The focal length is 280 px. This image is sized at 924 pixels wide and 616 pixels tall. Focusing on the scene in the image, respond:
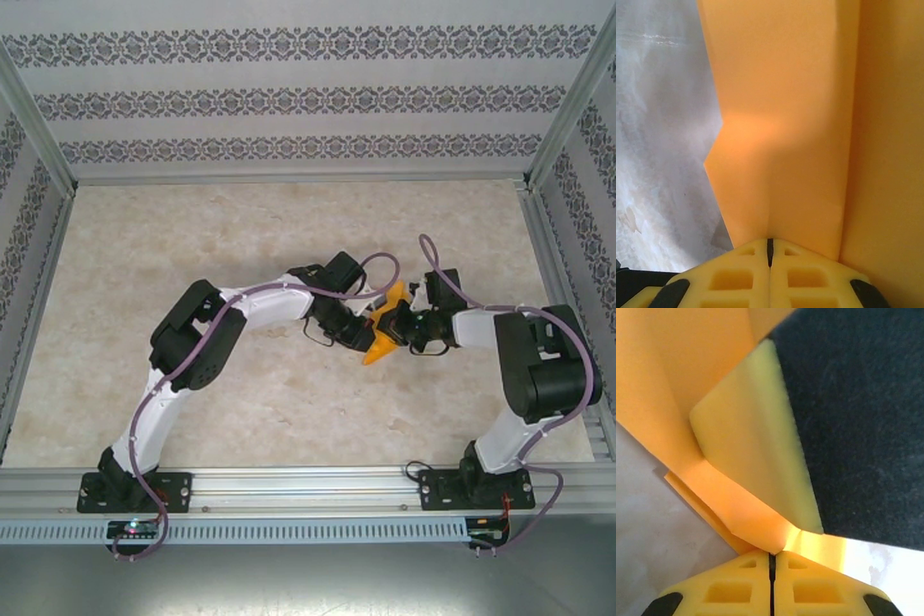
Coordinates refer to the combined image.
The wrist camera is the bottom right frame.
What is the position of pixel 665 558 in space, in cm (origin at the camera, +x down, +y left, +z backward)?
(2.6, 2.8, -7.5)

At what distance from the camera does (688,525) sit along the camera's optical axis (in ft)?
0.256

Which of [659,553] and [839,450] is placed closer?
[839,450]

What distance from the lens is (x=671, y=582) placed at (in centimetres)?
7.7

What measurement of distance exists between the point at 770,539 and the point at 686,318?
0.232ft

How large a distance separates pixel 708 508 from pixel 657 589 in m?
0.025

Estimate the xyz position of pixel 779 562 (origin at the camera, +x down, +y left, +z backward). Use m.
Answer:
(0.029, -0.003, -0.080)

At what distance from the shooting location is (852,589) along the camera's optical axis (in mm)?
66

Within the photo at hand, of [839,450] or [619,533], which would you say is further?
[619,533]

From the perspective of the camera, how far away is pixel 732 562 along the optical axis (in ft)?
0.263

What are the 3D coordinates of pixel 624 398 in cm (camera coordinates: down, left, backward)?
(-1.5, 3.4, -6.6)

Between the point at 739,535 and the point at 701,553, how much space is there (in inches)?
0.50

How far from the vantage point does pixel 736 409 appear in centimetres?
5.2

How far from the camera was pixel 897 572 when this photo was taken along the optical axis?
0.143 meters

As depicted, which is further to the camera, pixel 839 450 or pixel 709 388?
pixel 709 388

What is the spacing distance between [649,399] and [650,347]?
13 millimetres

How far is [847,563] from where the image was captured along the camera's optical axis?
4.70 inches

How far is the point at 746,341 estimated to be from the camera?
8.1cm

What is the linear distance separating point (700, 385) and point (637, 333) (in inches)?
0.76

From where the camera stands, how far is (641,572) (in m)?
0.072

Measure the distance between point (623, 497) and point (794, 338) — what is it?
5.6cm
